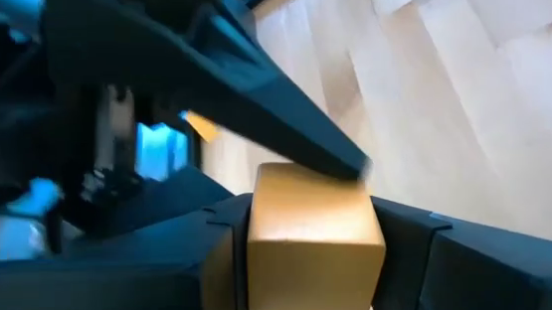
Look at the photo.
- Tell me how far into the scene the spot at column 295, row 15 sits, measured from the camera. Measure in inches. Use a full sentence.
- The spot at column 295, row 15 is at a depth of 20.4 inches.
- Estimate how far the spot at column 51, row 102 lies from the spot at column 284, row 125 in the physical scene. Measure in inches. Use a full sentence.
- In the real scene, the spot at column 284, row 125 and the spot at column 51, row 102 are separated by 3.1 inches, point to point.
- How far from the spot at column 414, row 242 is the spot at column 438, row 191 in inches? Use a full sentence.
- Between the spot at column 438, row 191 and the spot at column 414, row 242, the distance is 10.4 inches.
